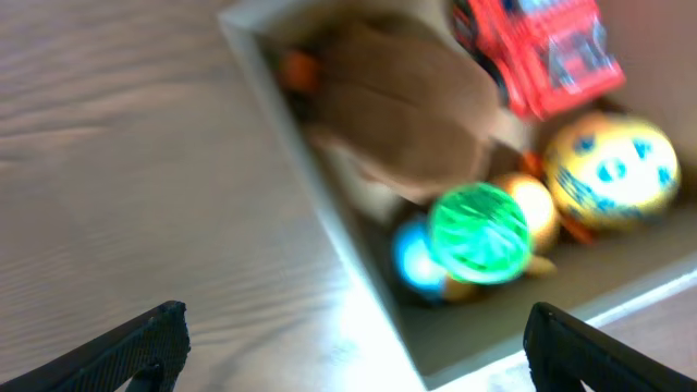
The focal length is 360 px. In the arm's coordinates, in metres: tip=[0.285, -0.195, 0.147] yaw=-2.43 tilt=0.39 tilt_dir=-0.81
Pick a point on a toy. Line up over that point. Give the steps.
Toy: at (611, 161)
Spot straight below the gripper: (354, 229)
Offset right in the image ≈ 0.130 m
Offset up in the image ≈ 0.048 m
Image right, in the arm's axes = (cos(yaw), sin(yaw)) = (cos(-2.43), sin(-2.43)) = (-0.757, -0.653)
Image up, in the arm's axes = (-sin(yaw), cos(yaw)) = (0.653, -0.757)
Move = offset right · image right + offset up · image up = 0.130 · (-0.757, -0.653) + 0.048 · (0.653, -0.757) = (-0.067, -0.121) m
Goal = tip + move = (0.285, -0.195) + (-0.067, -0.121) = (0.218, -0.316) m
Length of the move = √((-0.067)² + (-0.121)²) = 0.138 m
Lined up before the move (within 0.02 m)? 0.138 ≥ 0.02, so no
